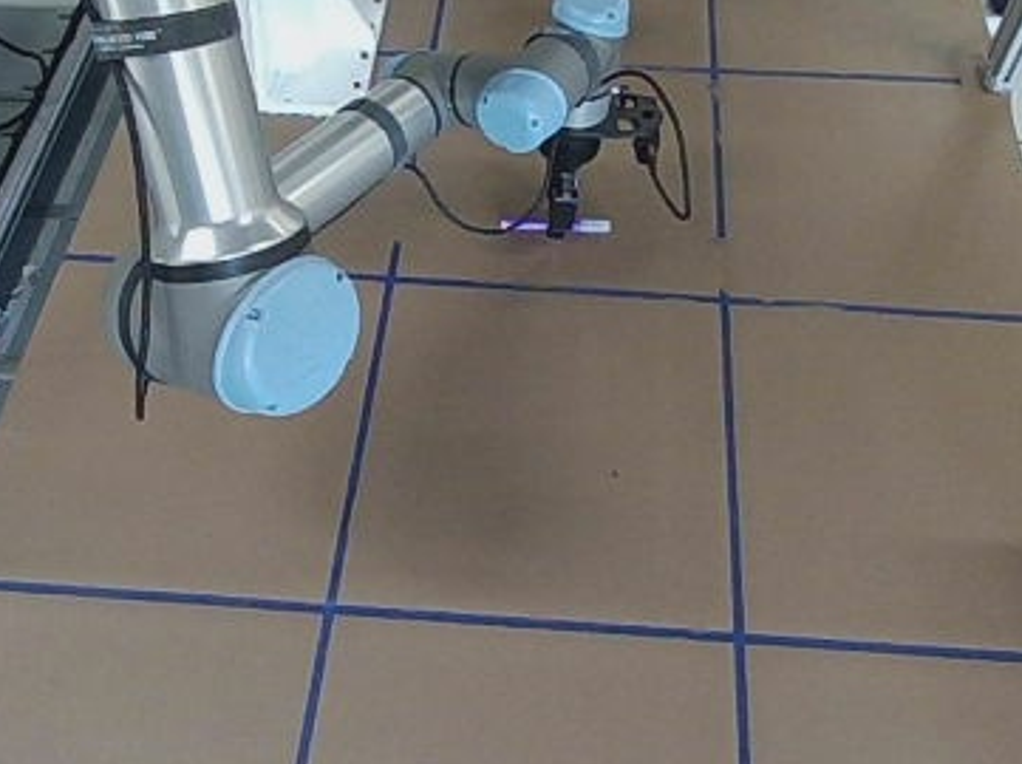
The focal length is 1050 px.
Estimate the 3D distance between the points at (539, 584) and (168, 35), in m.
0.630
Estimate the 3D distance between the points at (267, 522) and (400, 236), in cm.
39.8
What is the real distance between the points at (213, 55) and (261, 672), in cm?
60.0
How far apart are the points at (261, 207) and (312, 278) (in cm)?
5.9
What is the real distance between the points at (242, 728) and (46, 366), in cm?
48.4
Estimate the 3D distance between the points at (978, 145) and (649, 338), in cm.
55.5
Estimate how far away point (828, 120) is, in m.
1.415
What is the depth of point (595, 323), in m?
1.219
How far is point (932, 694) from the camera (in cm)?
97.7
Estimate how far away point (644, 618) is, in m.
1.016
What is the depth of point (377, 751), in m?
0.949
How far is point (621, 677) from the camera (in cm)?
98.6
